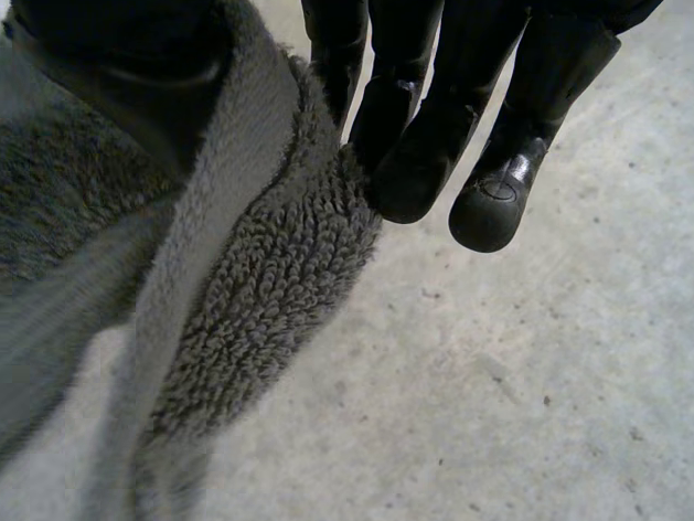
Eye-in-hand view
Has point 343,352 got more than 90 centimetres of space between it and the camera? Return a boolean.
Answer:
false
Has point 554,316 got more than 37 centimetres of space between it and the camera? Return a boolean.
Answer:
true
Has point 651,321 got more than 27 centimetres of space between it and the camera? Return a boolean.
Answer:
true
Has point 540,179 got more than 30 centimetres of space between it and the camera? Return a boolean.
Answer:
true
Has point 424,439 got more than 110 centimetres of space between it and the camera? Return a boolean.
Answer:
false
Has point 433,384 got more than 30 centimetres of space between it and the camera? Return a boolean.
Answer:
true
